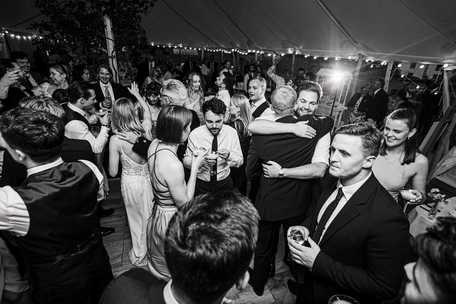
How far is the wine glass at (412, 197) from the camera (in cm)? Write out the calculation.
Edge pixels: (408, 188), (408, 216)
Actual size ≈ 24.6 cm
Size in pixels = 216 − 188 = 28 px
Focal length ≈ 230 px
Distance = focal length × actual size ÷ size in pixels = 230 × 24.6 ÷ 28 = 202.1 cm
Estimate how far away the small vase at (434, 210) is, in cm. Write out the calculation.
Edge pixels: (437, 199), (429, 219)
Actual size ≈ 21.6 cm
Size in pixels = √((437 − 429)² + (219 − 199)²) = 22 px
Distance = focal length × actual size ÷ size in pixels = 230 × 21.6 ÷ 22 = 225.8 cm
